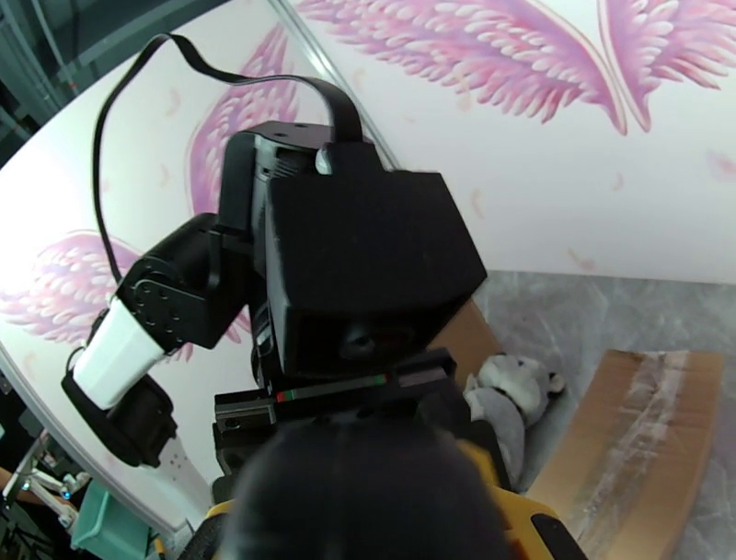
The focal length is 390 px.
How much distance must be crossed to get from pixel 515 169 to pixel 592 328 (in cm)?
32.2

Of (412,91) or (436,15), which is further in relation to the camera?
(412,91)

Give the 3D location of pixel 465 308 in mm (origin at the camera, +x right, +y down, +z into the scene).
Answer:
(126, 39, 556)

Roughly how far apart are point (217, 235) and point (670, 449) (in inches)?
12.87

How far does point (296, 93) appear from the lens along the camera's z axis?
0.839 m

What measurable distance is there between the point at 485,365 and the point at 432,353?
0.372 metres

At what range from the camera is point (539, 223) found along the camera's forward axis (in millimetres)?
713

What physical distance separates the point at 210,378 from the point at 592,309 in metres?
0.776

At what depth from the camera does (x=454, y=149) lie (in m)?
0.765

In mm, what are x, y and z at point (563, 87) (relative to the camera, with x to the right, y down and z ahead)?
(281, -293, 484)

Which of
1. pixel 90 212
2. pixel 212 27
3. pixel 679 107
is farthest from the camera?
pixel 212 27

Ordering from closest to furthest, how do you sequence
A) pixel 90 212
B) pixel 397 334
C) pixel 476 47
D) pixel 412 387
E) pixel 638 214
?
pixel 397 334
pixel 412 387
pixel 638 214
pixel 476 47
pixel 90 212

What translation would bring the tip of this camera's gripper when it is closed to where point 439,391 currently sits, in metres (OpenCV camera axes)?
(0.020, -0.008, 0.051)

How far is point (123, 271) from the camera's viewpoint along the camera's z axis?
0.682 metres

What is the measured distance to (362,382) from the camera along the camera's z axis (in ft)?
0.452

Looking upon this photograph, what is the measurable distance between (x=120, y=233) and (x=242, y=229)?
2.269 feet

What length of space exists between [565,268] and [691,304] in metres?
0.304

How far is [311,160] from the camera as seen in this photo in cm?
14.8

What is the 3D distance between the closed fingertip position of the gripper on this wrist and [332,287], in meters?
0.051

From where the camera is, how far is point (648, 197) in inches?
18.92

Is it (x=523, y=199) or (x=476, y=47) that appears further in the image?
(x=523, y=199)

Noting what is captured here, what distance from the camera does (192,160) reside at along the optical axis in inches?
29.13

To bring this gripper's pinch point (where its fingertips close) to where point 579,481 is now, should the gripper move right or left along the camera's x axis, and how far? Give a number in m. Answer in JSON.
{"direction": "right", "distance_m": 0.149}

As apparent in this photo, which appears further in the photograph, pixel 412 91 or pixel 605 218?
pixel 412 91

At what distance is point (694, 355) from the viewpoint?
24.0 centimetres

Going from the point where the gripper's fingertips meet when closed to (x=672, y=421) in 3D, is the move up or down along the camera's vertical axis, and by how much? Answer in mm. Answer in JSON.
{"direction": "down", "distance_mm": 58}

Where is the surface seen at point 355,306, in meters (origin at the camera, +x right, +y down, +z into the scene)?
(-0.004, 0.005, 0.074)
